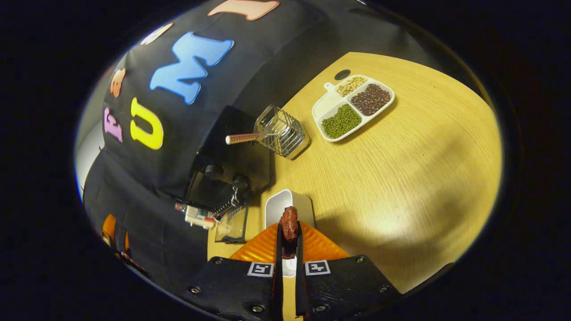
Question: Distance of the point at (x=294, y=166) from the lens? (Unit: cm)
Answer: 30 cm.

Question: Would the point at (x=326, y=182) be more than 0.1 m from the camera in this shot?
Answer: Yes.

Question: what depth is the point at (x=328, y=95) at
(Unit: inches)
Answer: 11 in.

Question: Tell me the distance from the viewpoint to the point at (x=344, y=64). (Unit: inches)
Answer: 12 in.

